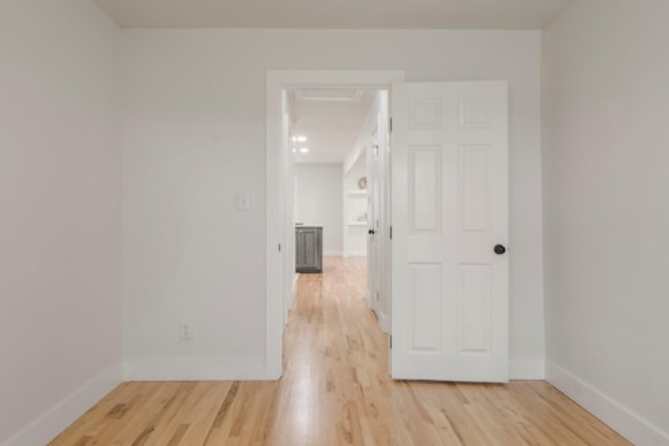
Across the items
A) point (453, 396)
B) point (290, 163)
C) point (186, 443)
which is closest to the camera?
point (186, 443)

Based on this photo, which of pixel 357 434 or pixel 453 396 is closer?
pixel 357 434

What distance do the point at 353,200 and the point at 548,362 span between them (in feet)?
28.2

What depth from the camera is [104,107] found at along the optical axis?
2665 mm

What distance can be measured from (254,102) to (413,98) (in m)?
1.15

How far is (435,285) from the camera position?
290 cm

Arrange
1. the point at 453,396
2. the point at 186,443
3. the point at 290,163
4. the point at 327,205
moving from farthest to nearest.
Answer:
the point at 327,205 → the point at 290,163 → the point at 453,396 → the point at 186,443

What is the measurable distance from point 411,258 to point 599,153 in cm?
132

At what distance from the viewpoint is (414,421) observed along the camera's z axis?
2328 millimetres

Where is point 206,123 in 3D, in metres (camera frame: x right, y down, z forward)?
(-0.94, -0.73, 2.91)

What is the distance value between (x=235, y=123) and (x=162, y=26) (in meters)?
0.86

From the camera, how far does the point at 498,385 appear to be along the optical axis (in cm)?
285

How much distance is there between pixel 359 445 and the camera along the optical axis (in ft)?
6.79

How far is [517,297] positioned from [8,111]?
10.7 feet

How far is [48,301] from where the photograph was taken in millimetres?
2138

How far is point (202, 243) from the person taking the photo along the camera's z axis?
292 cm

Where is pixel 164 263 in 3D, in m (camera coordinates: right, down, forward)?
(-1.23, 0.29, 2.91)

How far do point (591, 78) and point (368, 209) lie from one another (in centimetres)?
340

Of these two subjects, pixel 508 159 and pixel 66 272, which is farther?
pixel 508 159

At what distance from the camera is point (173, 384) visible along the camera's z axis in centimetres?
285

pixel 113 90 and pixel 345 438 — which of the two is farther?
pixel 113 90

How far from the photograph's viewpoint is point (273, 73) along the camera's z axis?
2903mm

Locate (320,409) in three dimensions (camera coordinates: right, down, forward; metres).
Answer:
(-0.08, 1.13, 2.46)
